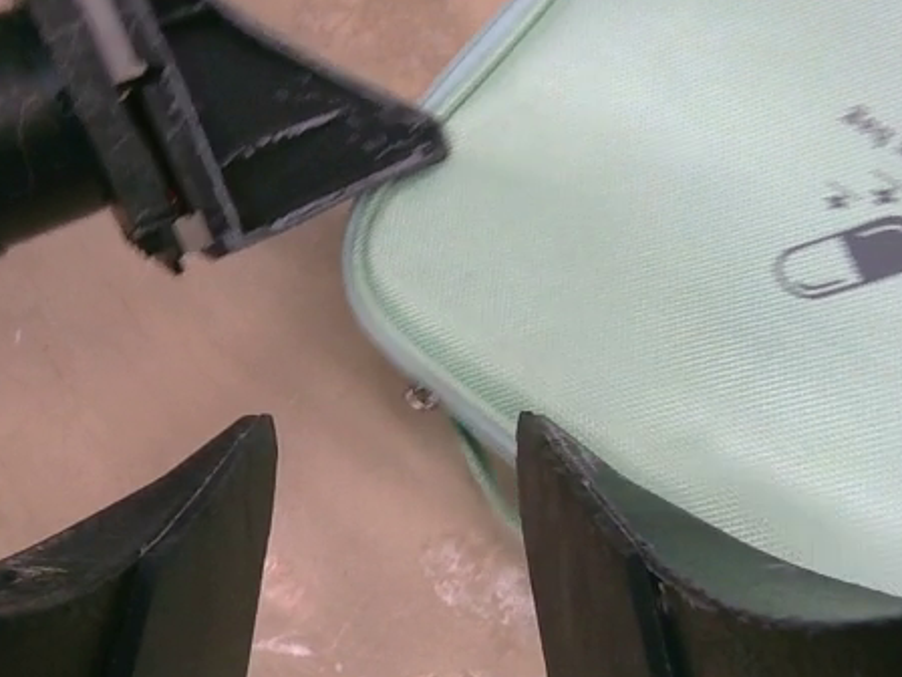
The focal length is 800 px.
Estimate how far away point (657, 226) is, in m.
0.225
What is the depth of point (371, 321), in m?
0.239
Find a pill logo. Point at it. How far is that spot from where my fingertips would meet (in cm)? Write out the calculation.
Where the fingertips would meet: at (393, 432), depth ~ 14.9 cm
Pill logo: at (842, 262), depth ~ 21.0 cm
Ahead = object depth - fingertip depth = 21.0 - 14.9 = 6.1 cm
Right of the fingertips ~ 11.9 cm
Down from the fingertips ~ -3.8 cm
Total distance = sqrt(ahead**2 + right**2 + down**2) = sqrt(6.1**2 + 11.9**2 + (-3.8)**2) = 13.9 cm
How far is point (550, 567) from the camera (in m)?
0.118
